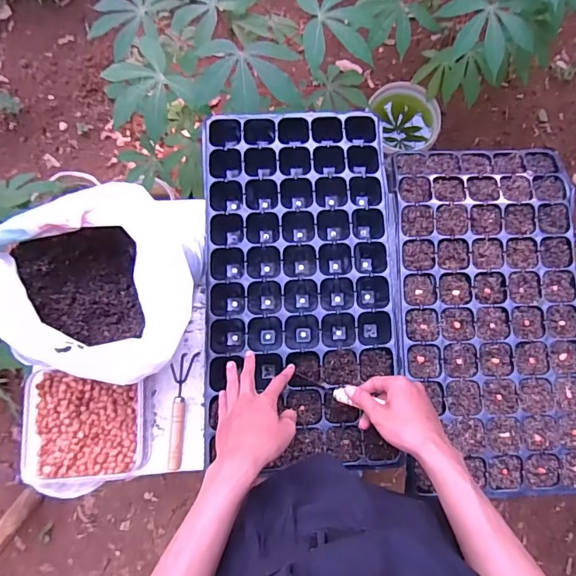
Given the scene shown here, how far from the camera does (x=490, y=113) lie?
1369 millimetres

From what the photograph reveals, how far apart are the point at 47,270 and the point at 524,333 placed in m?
0.650

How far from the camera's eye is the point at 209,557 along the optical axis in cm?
43.0

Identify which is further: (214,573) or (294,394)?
(294,394)

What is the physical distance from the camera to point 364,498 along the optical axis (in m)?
0.483

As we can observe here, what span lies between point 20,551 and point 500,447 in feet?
4.522

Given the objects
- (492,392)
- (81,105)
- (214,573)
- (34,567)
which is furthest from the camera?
(81,105)

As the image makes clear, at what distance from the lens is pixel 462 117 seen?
1.362 m

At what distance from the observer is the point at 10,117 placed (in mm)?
1537

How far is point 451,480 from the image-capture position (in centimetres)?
44.5

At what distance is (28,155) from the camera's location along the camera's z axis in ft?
5.043

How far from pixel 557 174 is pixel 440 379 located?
37.4 cm

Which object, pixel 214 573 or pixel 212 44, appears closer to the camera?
pixel 214 573

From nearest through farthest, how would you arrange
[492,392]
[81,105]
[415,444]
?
[415,444], [492,392], [81,105]

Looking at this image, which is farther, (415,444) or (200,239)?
(200,239)

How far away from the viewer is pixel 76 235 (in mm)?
663

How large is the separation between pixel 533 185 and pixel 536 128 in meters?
0.915

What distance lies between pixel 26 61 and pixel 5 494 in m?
1.304

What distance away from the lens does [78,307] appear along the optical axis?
0.629 meters

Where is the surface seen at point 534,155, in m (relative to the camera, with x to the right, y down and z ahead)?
(0.397, -0.212, 0.688)

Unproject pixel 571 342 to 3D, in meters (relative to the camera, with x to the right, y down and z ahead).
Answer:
(0.415, 0.079, 0.616)

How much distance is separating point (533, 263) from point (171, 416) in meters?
0.572

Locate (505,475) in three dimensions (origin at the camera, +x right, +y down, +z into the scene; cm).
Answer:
(30.5, 26.1, 60.0)
